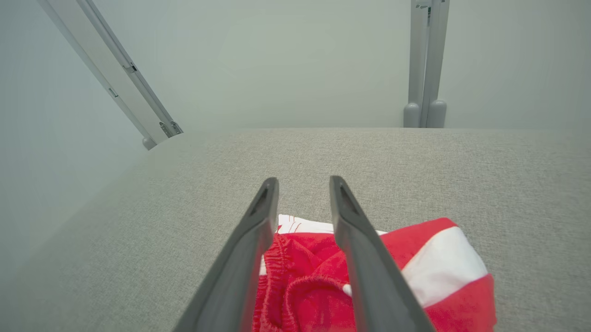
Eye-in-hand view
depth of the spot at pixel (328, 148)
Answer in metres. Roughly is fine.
0.35 m.
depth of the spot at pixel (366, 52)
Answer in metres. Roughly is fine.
0.55 m.
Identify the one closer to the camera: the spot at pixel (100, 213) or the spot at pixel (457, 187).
The spot at pixel (457, 187).
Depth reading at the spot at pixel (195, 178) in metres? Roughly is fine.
0.37 m.
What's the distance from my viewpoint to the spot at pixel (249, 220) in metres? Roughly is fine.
0.09 m.
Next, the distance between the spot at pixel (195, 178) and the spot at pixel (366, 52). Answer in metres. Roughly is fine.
0.48 m.
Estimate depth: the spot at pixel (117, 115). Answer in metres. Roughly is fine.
0.80 m.
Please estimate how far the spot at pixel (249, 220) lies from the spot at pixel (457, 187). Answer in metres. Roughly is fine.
0.23 m.
